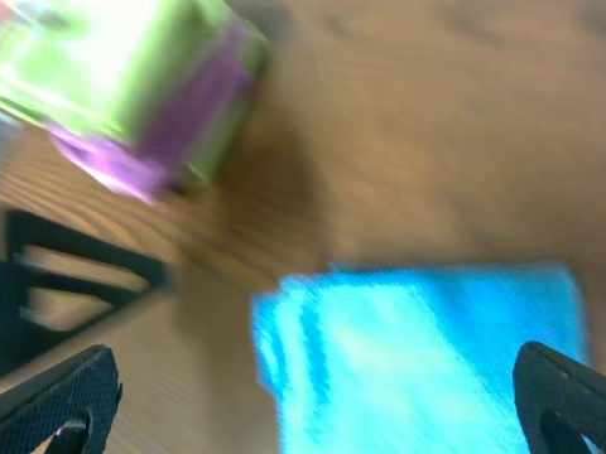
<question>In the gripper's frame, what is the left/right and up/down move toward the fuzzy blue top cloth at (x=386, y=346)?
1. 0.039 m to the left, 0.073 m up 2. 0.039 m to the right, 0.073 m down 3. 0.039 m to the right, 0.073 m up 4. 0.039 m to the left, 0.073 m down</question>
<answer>2</answer>
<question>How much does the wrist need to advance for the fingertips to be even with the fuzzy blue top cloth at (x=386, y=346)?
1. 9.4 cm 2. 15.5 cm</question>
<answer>1</answer>
